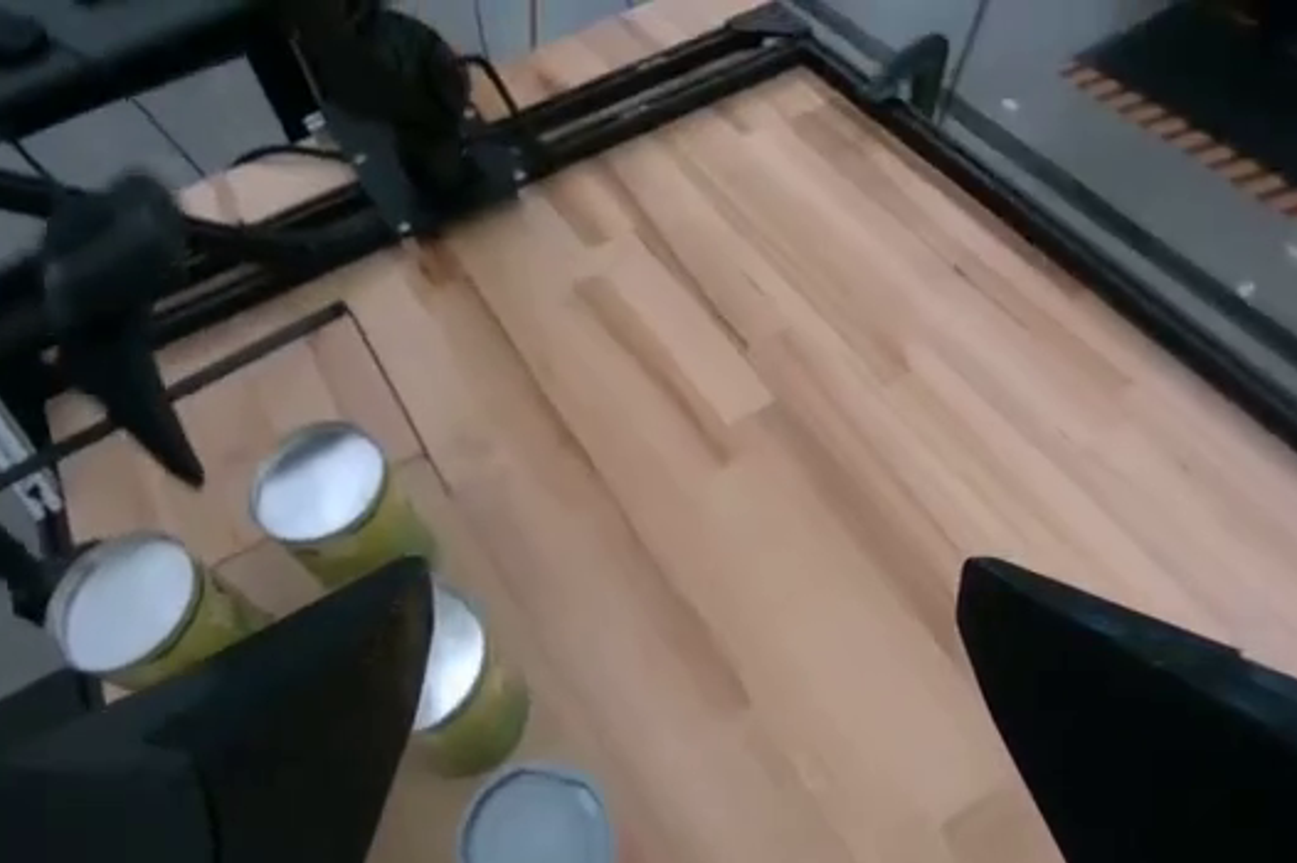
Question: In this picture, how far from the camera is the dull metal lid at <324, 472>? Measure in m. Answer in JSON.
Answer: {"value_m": 0.395}

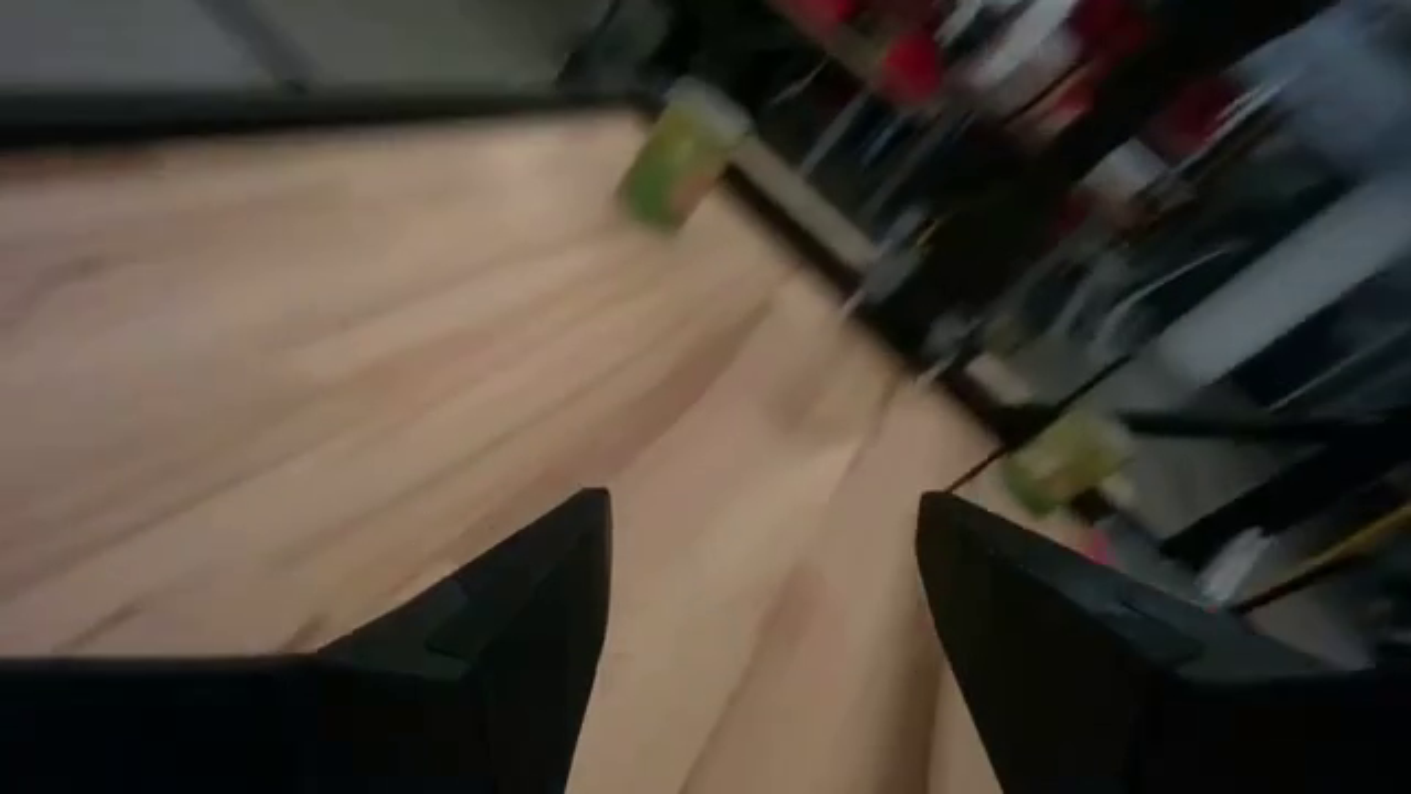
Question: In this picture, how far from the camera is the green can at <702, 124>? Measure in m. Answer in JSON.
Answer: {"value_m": 0.562}

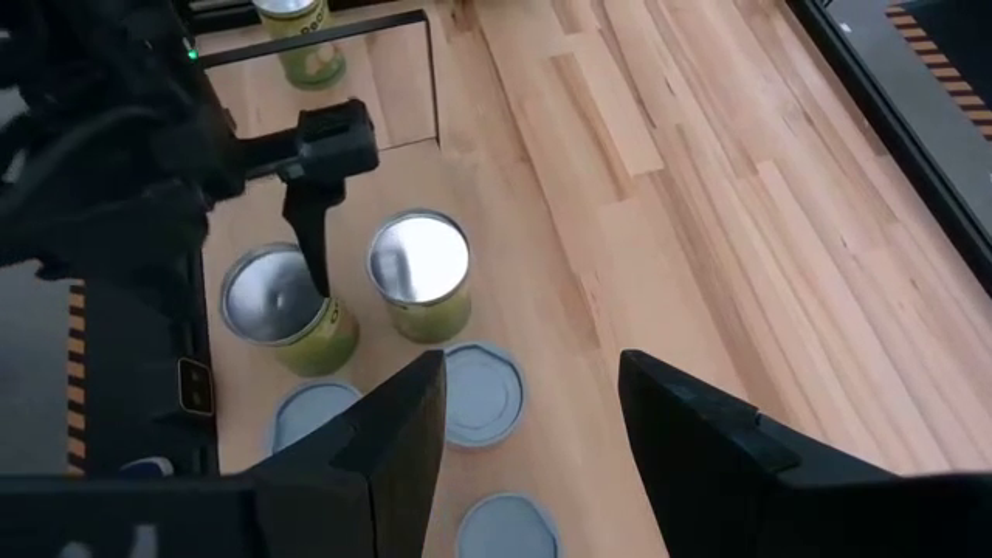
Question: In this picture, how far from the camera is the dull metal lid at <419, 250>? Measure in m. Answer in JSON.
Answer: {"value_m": 0.331}

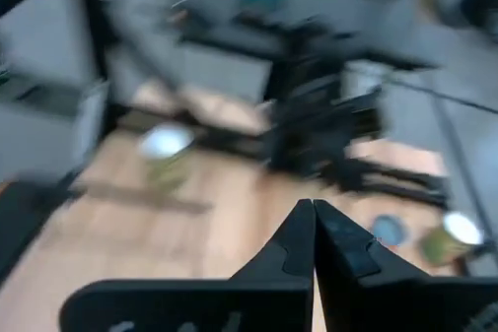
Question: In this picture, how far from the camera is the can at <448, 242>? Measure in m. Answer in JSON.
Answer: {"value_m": 0.572}

